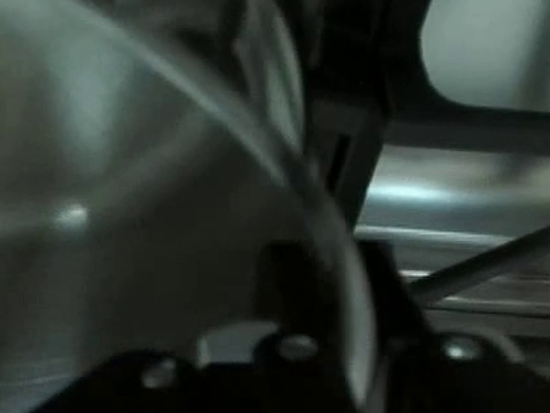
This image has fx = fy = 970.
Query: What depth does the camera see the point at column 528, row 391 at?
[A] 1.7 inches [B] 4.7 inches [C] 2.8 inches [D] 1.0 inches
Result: B
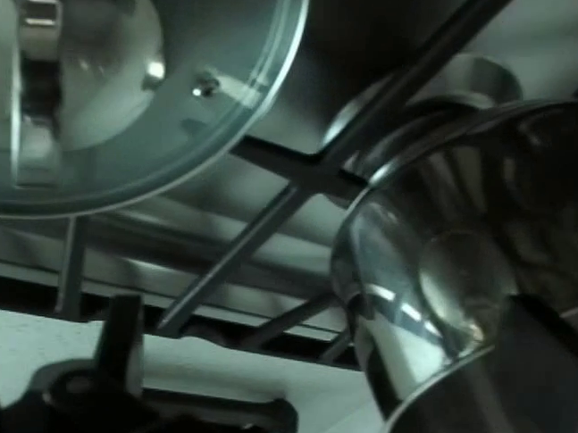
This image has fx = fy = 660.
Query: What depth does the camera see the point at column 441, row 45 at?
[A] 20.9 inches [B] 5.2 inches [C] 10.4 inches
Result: C
